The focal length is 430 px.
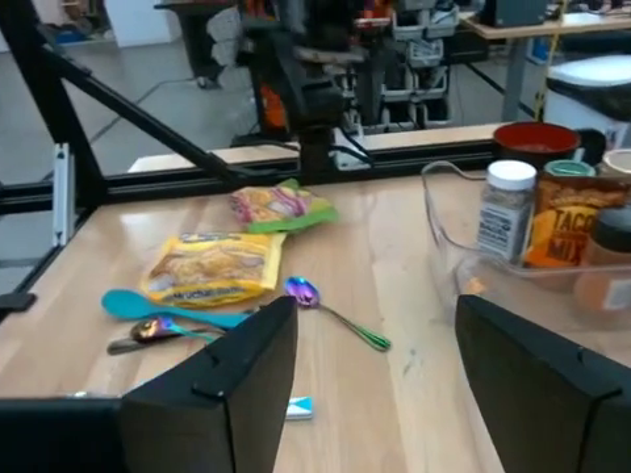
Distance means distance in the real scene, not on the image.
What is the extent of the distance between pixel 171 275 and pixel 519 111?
2573mm

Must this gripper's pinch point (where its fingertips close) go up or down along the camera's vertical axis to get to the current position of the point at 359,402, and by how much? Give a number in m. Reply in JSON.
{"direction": "down", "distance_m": 0.118}

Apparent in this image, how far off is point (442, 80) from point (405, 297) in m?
1.953

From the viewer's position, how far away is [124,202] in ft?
2.277

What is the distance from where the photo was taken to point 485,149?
2.207 feet

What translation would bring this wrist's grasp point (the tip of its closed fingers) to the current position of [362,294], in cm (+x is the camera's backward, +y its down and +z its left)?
(-34.6, 4.4, -3.5)

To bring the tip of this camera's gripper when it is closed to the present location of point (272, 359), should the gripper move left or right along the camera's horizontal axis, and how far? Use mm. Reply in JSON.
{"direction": "left", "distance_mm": 24}

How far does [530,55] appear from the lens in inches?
94.12

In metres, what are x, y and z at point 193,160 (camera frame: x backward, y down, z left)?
(-0.652, -0.115, 0.184)

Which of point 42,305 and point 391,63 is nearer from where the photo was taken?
point 391,63

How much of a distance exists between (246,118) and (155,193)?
7.327 feet

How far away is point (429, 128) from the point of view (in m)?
2.220

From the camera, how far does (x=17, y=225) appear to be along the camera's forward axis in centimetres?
245.0

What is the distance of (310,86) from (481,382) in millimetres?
562

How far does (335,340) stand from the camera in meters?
0.406

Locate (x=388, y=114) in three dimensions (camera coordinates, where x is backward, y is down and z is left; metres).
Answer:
(-2.226, -0.642, -0.387)

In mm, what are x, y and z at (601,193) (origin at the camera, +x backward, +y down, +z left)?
(-364, -38, -255)

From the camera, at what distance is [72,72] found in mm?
581

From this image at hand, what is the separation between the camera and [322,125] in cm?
63.5

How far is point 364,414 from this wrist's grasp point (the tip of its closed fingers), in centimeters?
26.2

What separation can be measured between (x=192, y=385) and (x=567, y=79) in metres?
2.206

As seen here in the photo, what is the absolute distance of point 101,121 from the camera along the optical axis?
3.612 metres

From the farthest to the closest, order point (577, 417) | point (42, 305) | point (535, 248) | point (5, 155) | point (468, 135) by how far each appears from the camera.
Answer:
point (5, 155) > point (468, 135) > point (42, 305) > point (535, 248) > point (577, 417)

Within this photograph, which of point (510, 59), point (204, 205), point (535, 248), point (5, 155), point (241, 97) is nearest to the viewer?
point (535, 248)

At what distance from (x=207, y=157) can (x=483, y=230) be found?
419 mm

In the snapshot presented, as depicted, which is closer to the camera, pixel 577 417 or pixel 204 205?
pixel 577 417

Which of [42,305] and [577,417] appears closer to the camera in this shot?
[577,417]
